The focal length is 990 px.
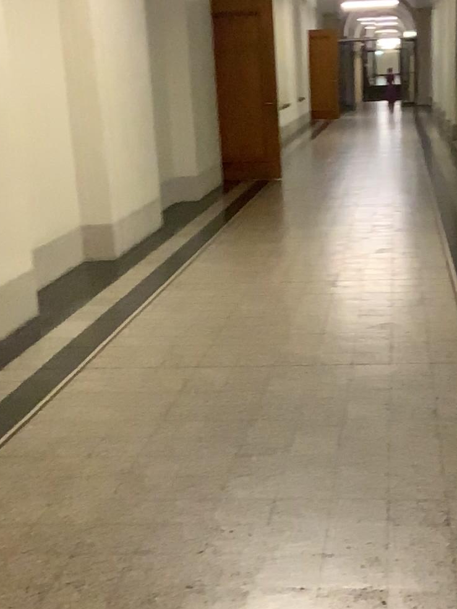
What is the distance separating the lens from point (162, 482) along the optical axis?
369 centimetres

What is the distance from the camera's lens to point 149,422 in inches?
171

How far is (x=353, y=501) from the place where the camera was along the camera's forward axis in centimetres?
342

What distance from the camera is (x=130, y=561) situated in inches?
122

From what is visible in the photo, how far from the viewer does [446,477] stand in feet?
11.7

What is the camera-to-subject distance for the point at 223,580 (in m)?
2.95

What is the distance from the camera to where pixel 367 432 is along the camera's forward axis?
4.05 m
